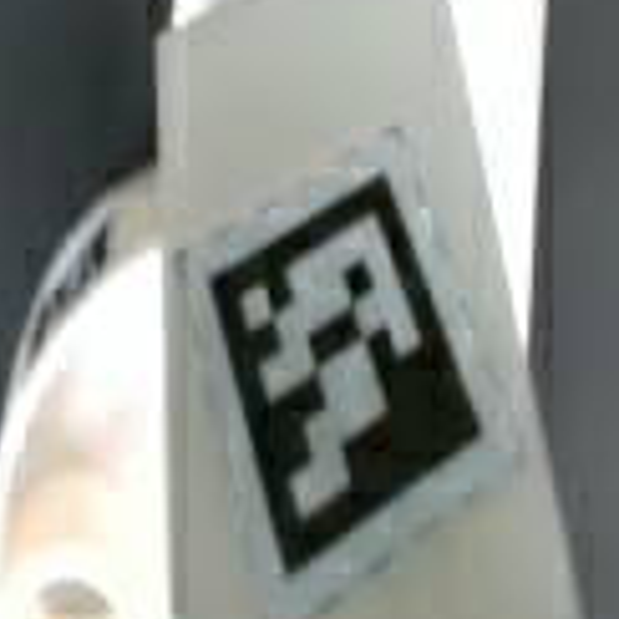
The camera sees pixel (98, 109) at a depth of 18 centimetres.
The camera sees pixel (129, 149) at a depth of 18 centimetres.
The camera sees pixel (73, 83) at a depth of 18 centimetres.
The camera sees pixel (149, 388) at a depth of 19 centimetres.
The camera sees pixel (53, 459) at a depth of 18 centimetres.
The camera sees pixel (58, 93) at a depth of 18 centimetres.
